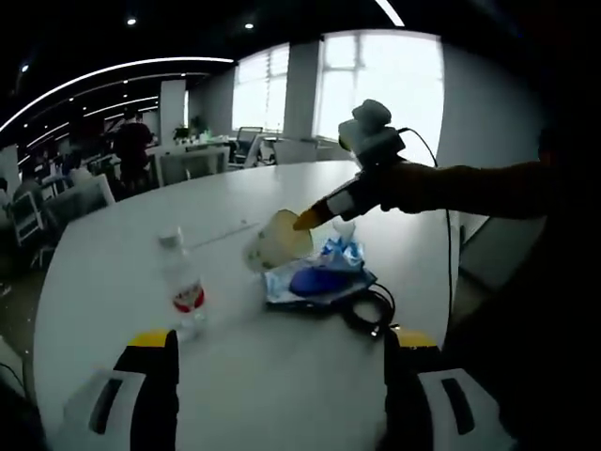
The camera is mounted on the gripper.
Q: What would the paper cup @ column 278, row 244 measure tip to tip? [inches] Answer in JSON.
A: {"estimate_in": 2.9}
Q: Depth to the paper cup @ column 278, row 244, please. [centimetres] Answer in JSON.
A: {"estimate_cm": 22.3}
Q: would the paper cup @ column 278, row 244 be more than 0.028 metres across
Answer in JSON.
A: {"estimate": true}
